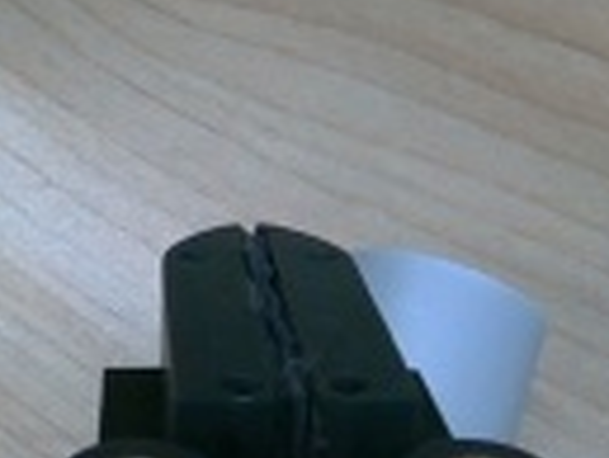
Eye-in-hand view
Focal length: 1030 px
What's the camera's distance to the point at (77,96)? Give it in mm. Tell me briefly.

The range from the camera to the point at (77,96) is 146 millimeters.

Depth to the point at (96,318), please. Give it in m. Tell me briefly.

The z-distance from the camera to the point at (96,318) is 0.135 meters.

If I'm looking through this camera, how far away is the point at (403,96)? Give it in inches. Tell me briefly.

The camera sees the point at (403,96) at a depth of 5.8 inches.

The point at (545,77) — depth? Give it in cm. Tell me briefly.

The range from the camera to the point at (545,77) is 15.0 centimeters.

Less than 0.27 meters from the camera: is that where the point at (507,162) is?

yes

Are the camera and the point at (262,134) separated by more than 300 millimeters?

no

